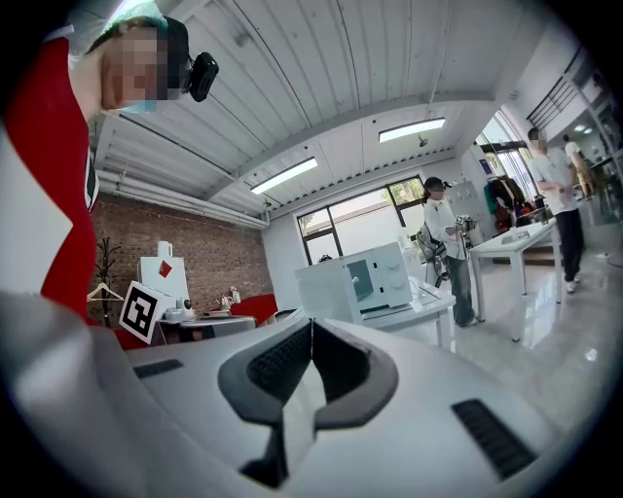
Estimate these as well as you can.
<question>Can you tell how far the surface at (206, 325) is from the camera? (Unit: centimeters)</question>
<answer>15.8 cm.</answer>
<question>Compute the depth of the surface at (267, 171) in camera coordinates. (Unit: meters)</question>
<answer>2.417 m.</answer>
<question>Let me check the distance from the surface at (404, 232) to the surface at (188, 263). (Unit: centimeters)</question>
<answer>415.3 cm.</answer>
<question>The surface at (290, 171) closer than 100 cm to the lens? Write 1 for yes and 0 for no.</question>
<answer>0</answer>
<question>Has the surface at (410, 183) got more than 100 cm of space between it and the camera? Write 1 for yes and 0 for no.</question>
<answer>1</answer>
